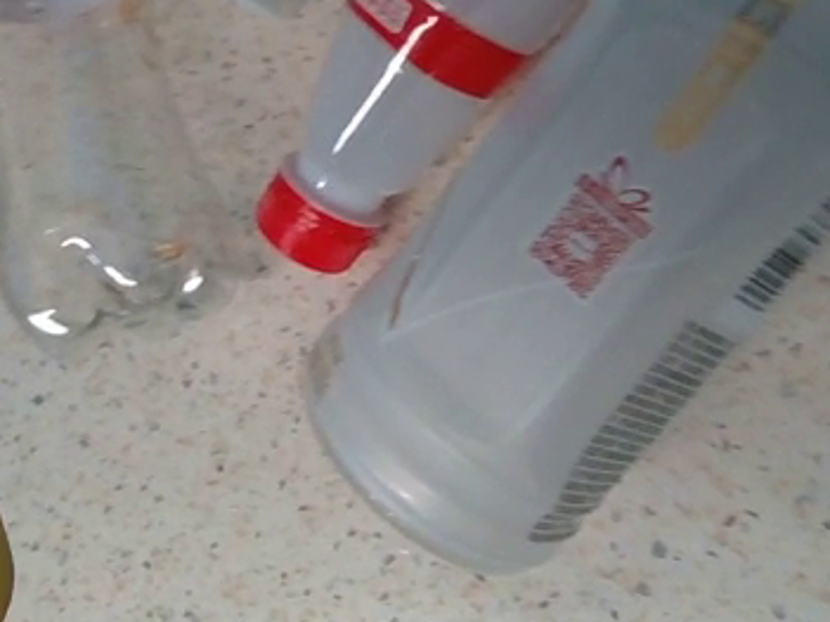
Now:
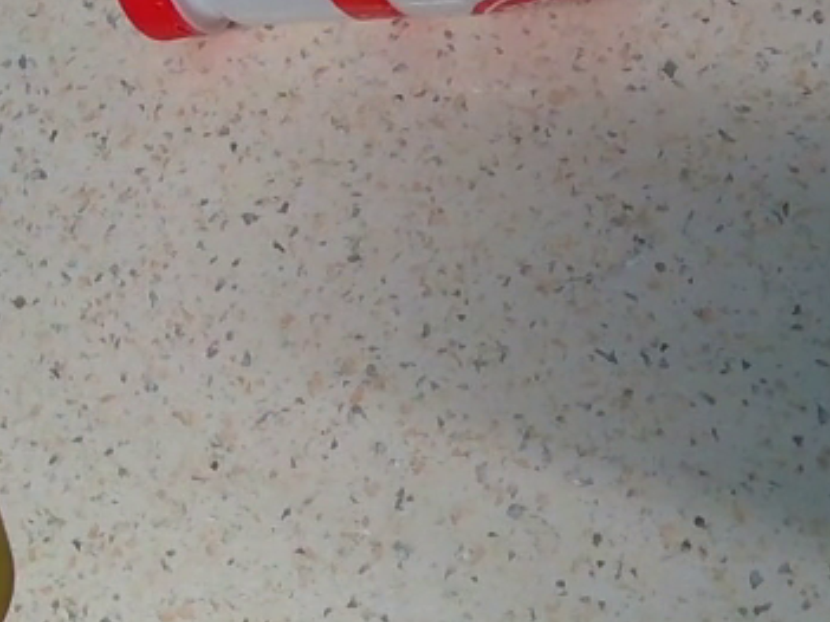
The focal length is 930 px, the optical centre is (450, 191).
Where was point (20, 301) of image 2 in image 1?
[38, 399]
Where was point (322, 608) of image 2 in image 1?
[331, 545]
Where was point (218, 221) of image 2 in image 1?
hidden
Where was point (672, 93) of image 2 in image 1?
hidden
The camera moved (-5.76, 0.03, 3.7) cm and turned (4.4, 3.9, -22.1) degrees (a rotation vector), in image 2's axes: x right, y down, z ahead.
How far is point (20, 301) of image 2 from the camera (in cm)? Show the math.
Match in image 1: (38, 399)
Lens distortion: small
Corrected for the turn = (38, 399) rotated by (-4.4, -3.9, 22.1) degrees = (-110, 290)
Parallax in x = -110 - 20 = -130 px
Pixels from centre = -110 - 450 = -560 px
Depth = (focal length * move right - pixels from centre * move ahead) / parallax = (930 * (-5.76) - (-560) * 3.7) / (-130) = (-5356.8 - (-2072)) / (-130) = -3284.8 / (-130) = 25.3 cm
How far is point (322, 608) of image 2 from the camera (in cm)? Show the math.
Match in image 1: (331, 545)
Lens distortion: small
Corrected for the turn = (331, 545) rotated by (-4.4, -3.9, 22.1) degrees = (118, 547)
Parallax in x = 118 - 322 = -204 px
Pixels from centre = 118 - 450 = -332 px
Depth = (focal length * move right - pixels from centre * move ahead) / parallax = (930 * (-5.76) - (-332) * 3.7) / (-204) = (-5356.8 - (-1228.4)) / (-204) = -4128.4 / (-204) = 20.2 cm
